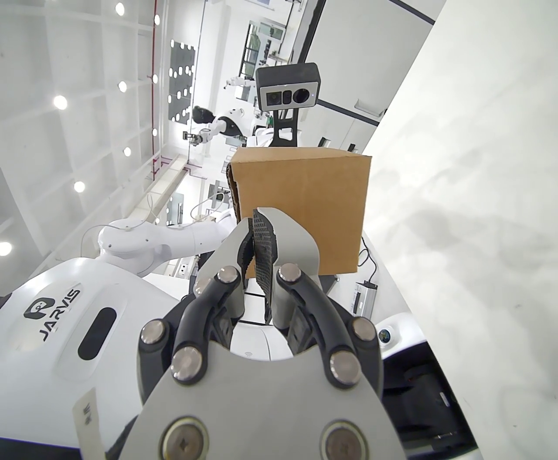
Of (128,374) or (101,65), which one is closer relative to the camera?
(128,374)

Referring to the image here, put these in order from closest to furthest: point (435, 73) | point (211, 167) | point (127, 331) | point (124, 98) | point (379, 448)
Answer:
1. point (379, 448)
2. point (127, 331)
3. point (435, 73)
4. point (124, 98)
5. point (211, 167)

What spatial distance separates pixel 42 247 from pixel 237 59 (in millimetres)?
6037

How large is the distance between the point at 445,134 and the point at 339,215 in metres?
0.374

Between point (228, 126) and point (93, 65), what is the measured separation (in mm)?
3836

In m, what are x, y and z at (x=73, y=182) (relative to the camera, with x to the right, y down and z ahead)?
(-3.744, -0.813, 3.829)

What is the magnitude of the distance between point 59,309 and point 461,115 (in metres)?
0.675

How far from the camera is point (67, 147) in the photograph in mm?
3561

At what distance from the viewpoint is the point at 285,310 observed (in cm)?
8.5

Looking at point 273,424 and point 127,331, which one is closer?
point 273,424

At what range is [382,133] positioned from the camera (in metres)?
0.550

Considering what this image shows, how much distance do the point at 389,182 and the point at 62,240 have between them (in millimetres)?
5390

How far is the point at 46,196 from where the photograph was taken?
11.070ft

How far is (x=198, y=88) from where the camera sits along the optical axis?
5.739 meters

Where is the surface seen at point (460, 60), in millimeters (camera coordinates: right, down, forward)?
(354, -308, 350)

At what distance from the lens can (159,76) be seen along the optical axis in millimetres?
5463

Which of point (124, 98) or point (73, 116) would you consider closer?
point (73, 116)

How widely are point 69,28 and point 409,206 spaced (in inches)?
211.50

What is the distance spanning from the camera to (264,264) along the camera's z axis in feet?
0.375

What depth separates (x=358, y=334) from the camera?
7.0 cm

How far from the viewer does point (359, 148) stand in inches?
36.61

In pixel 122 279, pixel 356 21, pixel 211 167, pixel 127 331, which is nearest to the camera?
pixel 127 331

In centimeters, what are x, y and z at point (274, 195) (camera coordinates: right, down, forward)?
(0.2, -1.9, 14.1)
